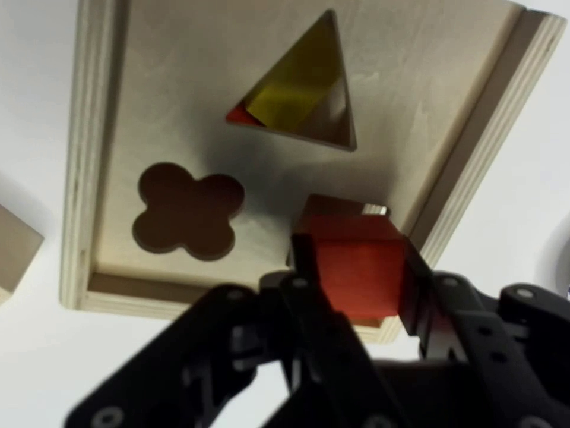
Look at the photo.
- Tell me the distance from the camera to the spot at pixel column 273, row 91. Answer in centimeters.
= 14.1
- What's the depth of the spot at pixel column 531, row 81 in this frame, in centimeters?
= 14.4
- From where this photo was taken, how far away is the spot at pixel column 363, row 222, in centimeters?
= 16.3
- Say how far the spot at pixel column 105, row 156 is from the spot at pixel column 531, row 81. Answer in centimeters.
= 14.0
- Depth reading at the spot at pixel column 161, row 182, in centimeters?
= 15.1
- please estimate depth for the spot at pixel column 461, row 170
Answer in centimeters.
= 15.9
